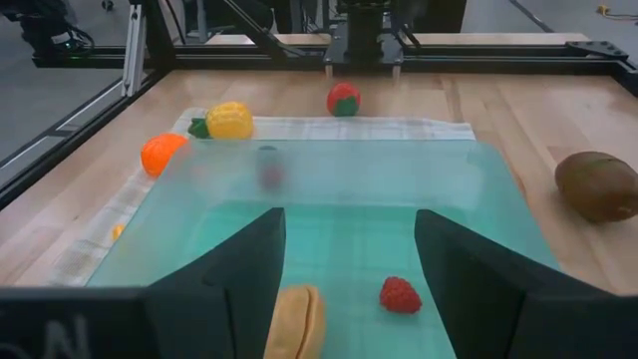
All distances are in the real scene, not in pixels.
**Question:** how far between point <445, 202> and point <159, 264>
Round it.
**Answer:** ~10 inches

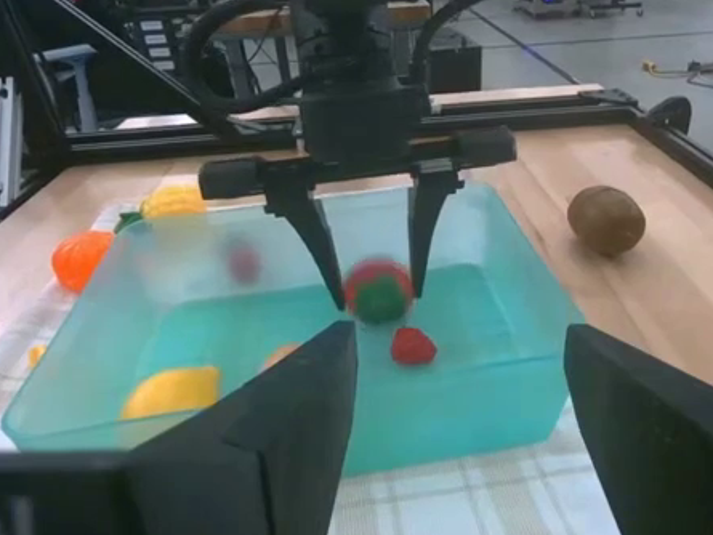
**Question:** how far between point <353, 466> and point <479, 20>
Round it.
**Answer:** ~230 inches

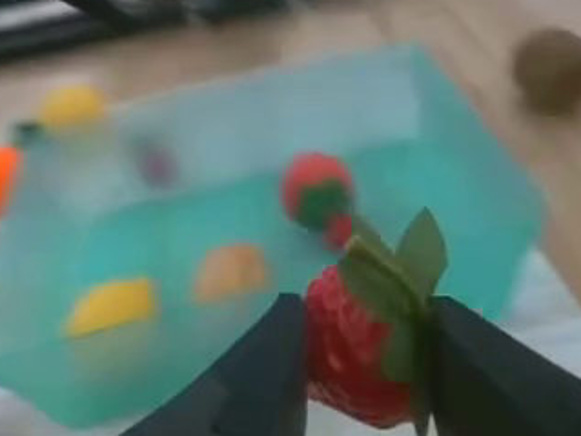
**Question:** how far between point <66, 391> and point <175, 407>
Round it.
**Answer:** ~9 inches

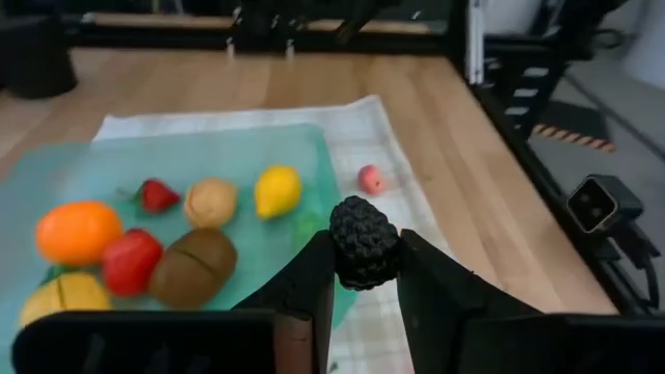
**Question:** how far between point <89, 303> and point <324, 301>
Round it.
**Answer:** ~9 inches

